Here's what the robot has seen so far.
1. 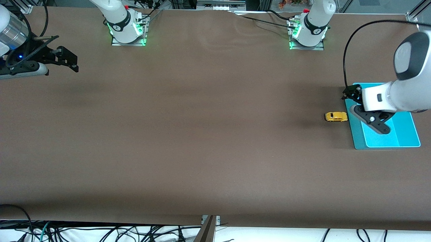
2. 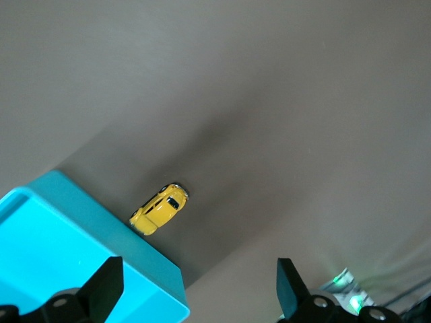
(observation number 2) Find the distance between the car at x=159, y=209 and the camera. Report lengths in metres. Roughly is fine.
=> It's 0.43m away.
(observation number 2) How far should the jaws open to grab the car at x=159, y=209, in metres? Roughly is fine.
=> My estimate is 0.05m.
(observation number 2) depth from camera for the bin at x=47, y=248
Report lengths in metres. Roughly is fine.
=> Looks like 0.45m.
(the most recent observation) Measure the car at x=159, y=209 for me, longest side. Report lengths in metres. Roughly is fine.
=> Best guess, 0.11m.
